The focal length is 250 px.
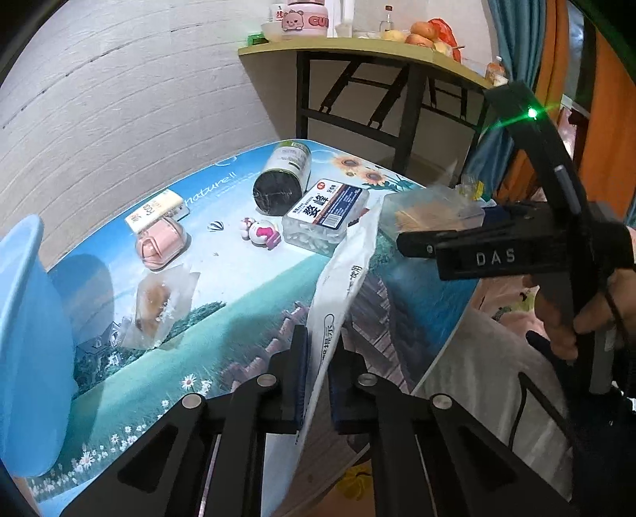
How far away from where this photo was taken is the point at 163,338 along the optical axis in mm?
135

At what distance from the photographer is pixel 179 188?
0.28 m

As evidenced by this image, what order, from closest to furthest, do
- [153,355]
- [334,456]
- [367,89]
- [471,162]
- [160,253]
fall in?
[334,456], [153,355], [160,253], [367,89], [471,162]

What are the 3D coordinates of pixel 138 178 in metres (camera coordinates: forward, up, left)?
(0.537, 0.268, 0.525)

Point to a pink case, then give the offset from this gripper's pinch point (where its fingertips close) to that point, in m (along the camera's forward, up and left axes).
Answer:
[158,247], offset (0.040, 0.053, 0.130)

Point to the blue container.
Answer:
(28, 350)

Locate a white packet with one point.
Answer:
(337, 302)

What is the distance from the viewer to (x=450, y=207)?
0.20 metres

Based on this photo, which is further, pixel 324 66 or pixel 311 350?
pixel 324 66

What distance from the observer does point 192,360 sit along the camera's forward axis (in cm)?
13.3

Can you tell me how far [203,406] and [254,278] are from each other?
0.12 m

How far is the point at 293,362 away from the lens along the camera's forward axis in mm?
89

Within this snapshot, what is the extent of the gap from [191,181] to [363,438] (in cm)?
33.8

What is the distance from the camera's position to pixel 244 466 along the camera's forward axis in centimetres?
4.1

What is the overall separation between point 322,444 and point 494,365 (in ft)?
0.58

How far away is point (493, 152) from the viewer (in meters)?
0.91

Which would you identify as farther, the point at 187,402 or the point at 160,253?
the point at 160,253

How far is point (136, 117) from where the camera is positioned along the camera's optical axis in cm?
42.0

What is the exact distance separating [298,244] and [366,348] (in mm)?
100

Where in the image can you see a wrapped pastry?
(154, 302)

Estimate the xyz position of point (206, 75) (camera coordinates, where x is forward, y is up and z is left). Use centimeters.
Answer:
(47.9, 55.7, 31.9)

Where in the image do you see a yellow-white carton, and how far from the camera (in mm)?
(154, 208), 207 mm
